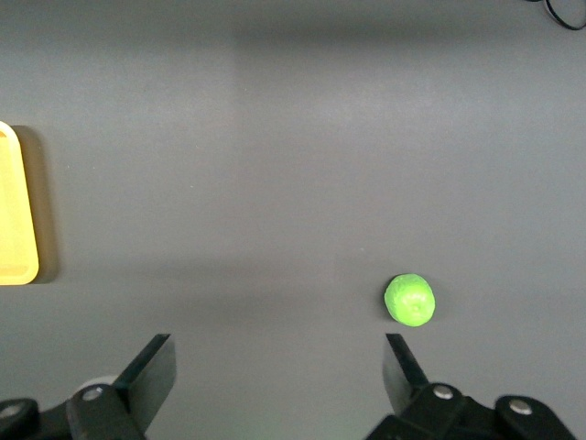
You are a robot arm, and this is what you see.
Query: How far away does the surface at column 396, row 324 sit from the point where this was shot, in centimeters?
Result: approx. 59.7 centimeters
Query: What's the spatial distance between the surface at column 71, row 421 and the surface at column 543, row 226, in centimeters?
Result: approx. 65.3 centimeters
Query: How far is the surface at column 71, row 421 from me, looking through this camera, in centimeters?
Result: approx. 9.7 centimeters
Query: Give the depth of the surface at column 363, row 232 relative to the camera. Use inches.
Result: approx. 22.6 inches
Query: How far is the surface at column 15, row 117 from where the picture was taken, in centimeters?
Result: approx. 56.6 centimeters
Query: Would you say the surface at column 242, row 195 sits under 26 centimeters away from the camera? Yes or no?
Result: no
